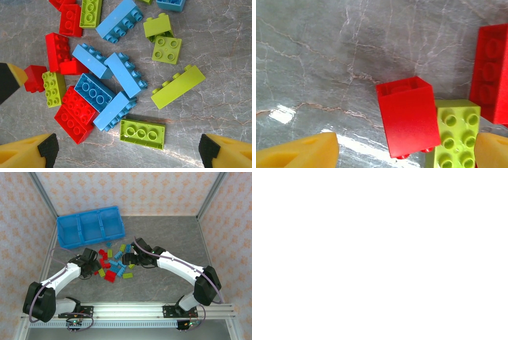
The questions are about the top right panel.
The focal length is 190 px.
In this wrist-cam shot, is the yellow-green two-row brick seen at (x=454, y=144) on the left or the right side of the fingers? right
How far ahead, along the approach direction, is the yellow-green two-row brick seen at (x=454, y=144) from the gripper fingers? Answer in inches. 1.0 in
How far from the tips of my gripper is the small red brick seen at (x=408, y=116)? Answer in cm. 1.7 cm
